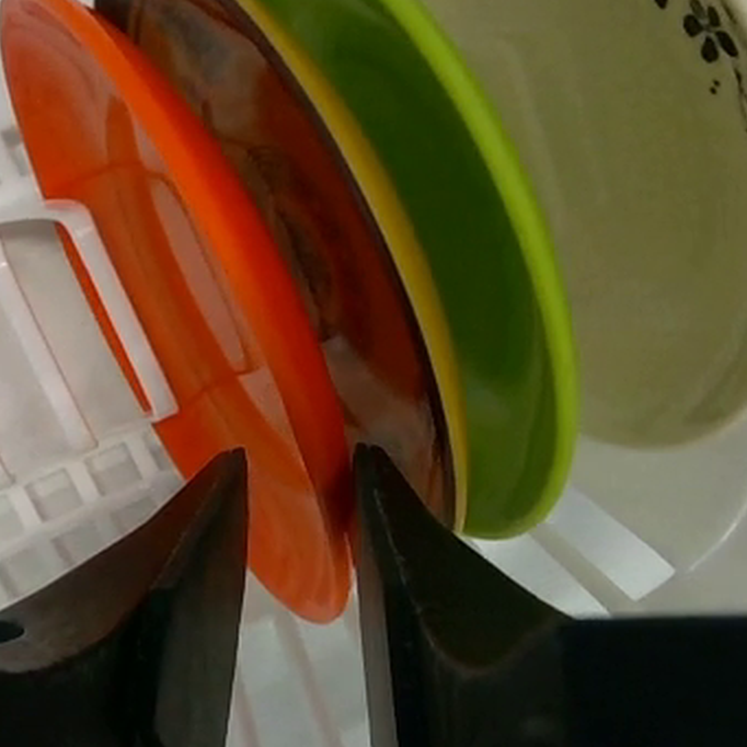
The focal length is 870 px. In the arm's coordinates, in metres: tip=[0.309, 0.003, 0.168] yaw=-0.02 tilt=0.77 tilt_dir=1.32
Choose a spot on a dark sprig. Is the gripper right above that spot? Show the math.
Dark sprig: pixel (708, 16)
Where the gripper would land: (300, 466)
Offset right in the picture ~ 0.076 m
Offset up in the picture ~ 0.078 m
Picture right, in the arm's axes = (cos(yaw), sin(yaw)) = (cos(-0.02), sin(-0.02)) = (1.000, -0.020)
Picture up, in the arm's axes = (-sin(yaw), cos(yaw)) = (0.020, 1.000)
Move = offset right * picture right + offset up * picture up = 0.076 * (1.000, -0.020) + 0.078 * (0.020, 1.000) = (0.078, 0.076) m
New position = tip + move = (0.309, 0.003) + (0.078, 0.076) = (0.387, 0.079) m
Length of the move = sqrt(0.078**2 + 0.076**2) = 0.109 m
Lined up (within 0.02 m)? 0.109 >= 0.02, so no
